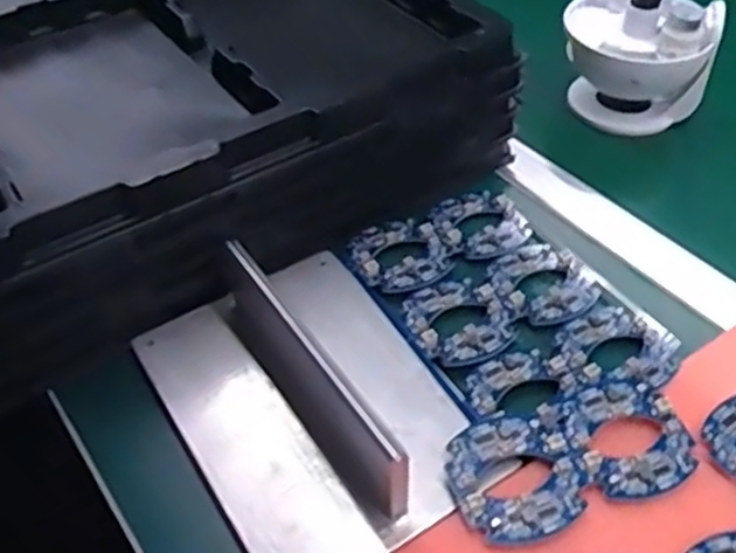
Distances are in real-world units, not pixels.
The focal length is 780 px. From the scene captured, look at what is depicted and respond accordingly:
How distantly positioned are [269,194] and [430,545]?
8.81 inches

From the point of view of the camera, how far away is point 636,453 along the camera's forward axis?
0.399 m

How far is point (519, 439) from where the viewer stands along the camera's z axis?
0.403 metres

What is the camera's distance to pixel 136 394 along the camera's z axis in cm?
48.2

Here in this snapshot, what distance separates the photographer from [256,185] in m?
0.465

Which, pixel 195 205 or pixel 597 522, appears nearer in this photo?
pixel 597 522

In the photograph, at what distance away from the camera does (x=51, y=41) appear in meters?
0.574

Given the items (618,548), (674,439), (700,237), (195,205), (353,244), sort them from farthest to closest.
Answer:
(700,237) → (353,244) → (195,205) → (674,439) → (618,548)

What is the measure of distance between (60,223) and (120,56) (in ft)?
0.595

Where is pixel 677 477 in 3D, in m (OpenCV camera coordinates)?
(0.156, 0.101, 0.391)

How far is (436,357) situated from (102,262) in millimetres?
193

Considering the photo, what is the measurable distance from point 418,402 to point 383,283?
0.093 meters

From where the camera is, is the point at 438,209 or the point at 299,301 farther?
the point at 438,209

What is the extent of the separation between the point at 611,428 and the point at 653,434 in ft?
0.073

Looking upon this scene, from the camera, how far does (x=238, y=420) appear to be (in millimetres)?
429

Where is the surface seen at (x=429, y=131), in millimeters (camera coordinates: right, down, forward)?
(41, -97, 521)

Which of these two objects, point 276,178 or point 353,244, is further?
point 353,244

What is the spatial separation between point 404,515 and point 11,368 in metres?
0.230

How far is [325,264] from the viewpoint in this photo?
0.514 metres

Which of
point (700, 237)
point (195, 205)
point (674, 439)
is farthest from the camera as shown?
point (700, 237)

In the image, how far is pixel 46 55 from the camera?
22.46 inches

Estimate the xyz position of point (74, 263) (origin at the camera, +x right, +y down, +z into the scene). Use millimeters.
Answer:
(-155, -7, 420)

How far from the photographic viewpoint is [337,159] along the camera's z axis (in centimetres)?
49.1
